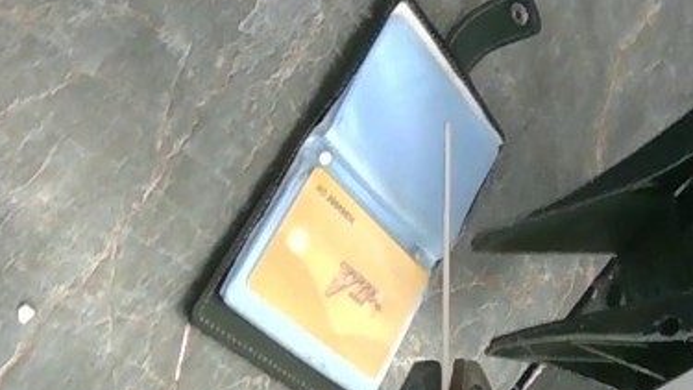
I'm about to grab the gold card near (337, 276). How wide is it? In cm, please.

5

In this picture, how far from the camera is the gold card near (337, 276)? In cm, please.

32

